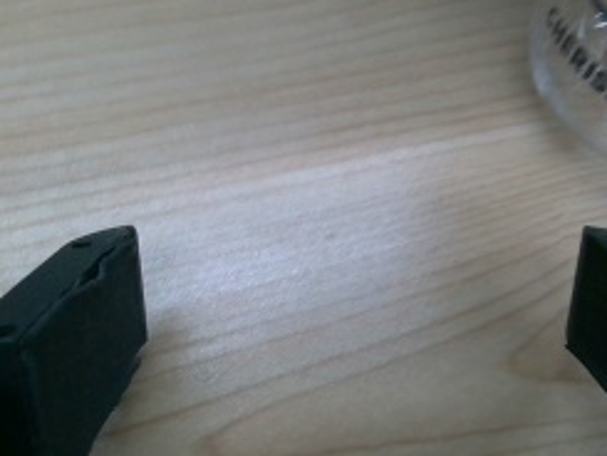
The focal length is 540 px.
Q1. Depth reading at the spot at pixel (236,318)? (Unit: centimetres)
A1. 10.7cm

Q2. If I'm looking through this camera, how far away is the spot at pixel (110,95)? (Unit: centimetres)
A2. 13.3cm

Q3. From the camera, how far is the spot at pixel (578,1)? (Unit: centimetres)
A3. 11.1cm

